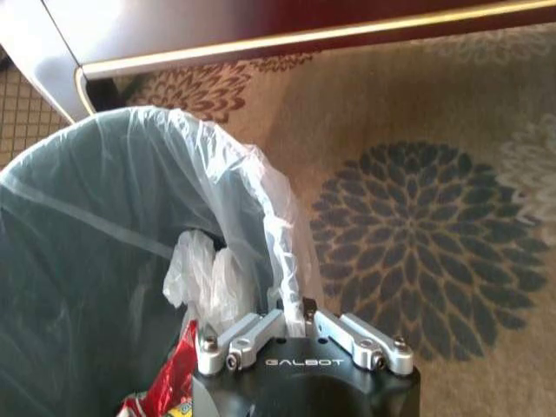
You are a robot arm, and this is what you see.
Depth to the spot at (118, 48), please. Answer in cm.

About 33.9 centimetres.

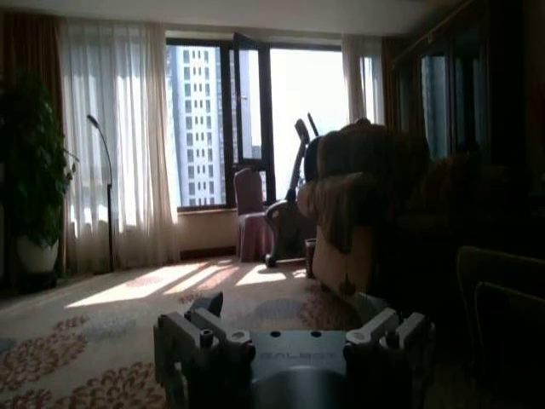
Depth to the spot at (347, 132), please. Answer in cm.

About 201.6 centimetres.

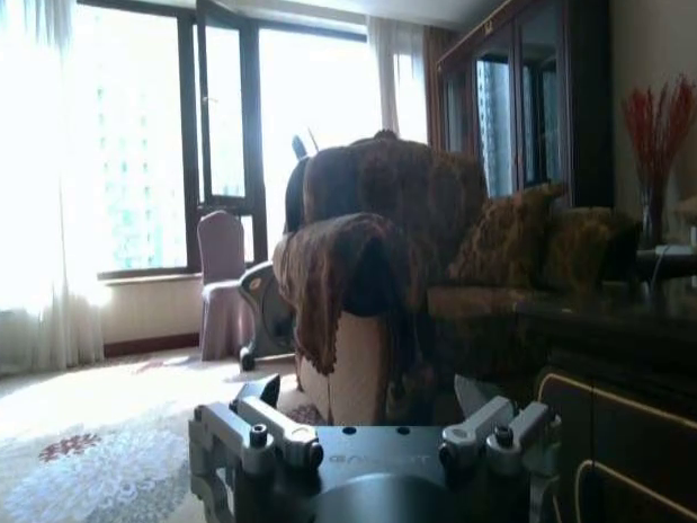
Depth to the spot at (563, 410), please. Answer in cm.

About 61.5 centimetres.

